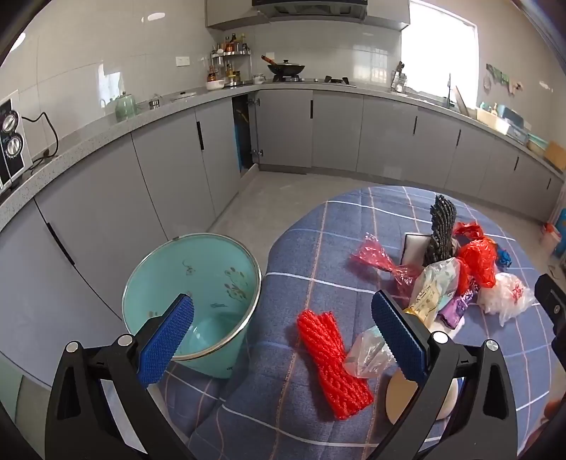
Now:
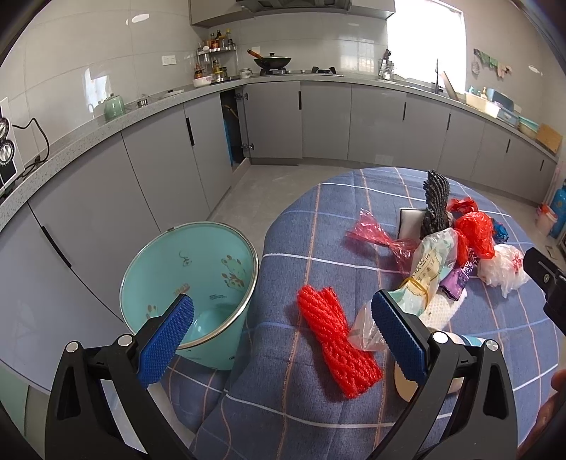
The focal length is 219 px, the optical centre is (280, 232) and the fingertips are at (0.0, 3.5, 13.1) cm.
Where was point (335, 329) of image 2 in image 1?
[332, 355]
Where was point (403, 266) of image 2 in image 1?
[404, 292]
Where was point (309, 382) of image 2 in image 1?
[302, 401]
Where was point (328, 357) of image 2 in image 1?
[323, 380]
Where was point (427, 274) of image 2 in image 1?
[426, 306]
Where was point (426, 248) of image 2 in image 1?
[427, 279]
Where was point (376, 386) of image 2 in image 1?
[366, 409]
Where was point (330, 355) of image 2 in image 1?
[325, 379]
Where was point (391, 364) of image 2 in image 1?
[383, 387]
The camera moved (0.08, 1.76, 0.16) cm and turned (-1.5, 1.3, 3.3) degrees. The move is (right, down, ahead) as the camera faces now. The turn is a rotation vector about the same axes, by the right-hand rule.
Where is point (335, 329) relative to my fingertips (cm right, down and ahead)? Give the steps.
Match in image 1: (332, 355)
Lens distortion: too large to triangulate
Estimated depth ≈ 16.8 cm
Right of the camera ≈ 4.7 cm
Down from the camera ≈ 8.2 cm
From the fingertips = (right, down, depth) − fingertips = (4.7, 8.2, 16.8) − (0.0, 3.5, 13.1) = (4.7, 4.7, 3.7) cm
Between the fingers? no
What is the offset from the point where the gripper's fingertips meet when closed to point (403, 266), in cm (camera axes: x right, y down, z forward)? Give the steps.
Match in image 1: (404, 292)
Lens distortion: too large to triangulate
Estimated depth ≈ 23.5 cm
Right of the camera ≈ 15.1 cm
Down from the camera ≈ 4.1 cm
From the fingertips = (right, down, depth) − fingertips = (15.1, 4.1, 23.5) − (0.0, 3.5, 13.1) = (15.1, 0.6, 10.4) cm
Between the fingers? no
